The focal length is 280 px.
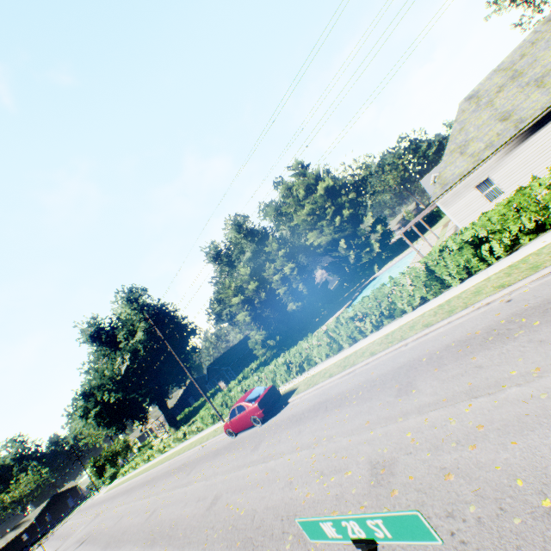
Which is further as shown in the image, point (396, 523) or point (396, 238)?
point (396, 238)

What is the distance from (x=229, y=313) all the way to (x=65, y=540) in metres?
37.4

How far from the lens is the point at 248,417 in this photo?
603 inches

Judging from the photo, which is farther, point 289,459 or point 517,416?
point 289,459

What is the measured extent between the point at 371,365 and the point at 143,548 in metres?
12.2

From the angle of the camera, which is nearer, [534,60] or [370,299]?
[370,299]

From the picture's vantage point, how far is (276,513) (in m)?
6.93

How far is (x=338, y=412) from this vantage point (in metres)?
9.44

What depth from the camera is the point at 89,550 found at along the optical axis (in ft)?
59.5

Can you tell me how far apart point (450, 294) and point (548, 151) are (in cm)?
1200

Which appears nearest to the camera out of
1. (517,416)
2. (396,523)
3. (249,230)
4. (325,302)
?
(396,523)

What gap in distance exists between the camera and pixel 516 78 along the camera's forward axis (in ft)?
57.1

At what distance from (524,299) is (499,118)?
16121mm

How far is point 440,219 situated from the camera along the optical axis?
4669 cm

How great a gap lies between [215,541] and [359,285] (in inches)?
1733

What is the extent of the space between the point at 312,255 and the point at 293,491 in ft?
231

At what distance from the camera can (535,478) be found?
3557mm

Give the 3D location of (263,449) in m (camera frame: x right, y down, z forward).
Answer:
(-0.48, 7.26, 11.47)

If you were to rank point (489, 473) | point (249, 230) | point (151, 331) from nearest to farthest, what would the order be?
point (489, 473) → point (151, 331) → point (249, 230)

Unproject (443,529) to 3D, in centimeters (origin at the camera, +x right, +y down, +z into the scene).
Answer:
(233, 352, 381)

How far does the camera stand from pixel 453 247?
37.5 ft

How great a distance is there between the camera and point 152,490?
20.8 meters

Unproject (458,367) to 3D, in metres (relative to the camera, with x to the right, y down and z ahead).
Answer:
(4.53, 2.27, 6.82)
